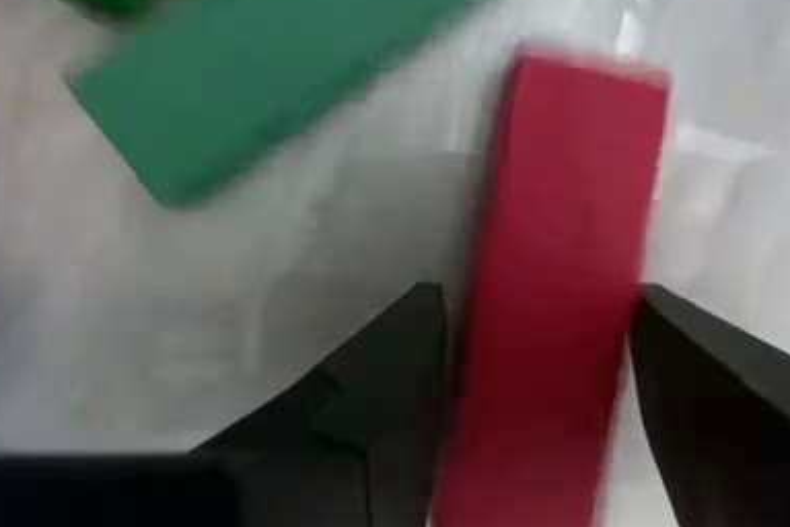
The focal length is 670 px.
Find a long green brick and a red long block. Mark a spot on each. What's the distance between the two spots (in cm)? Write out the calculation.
Long green brick: at (221, 81), depth ~ 9.7 cm
Red long block: at (577, 149), depth ~ 10.2 cm
Offset across the image ~ 5.3 cm
Depth offset = 10.2 - 9.7 = 0.5 cm
Straight-line distance = sqrt(offset across the image**2 + depth offset**2) = sqrt(5.3**2 + 0.5**2) = 5.3 cm
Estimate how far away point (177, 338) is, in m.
0.11
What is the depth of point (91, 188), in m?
0.11
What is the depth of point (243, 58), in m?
0.10
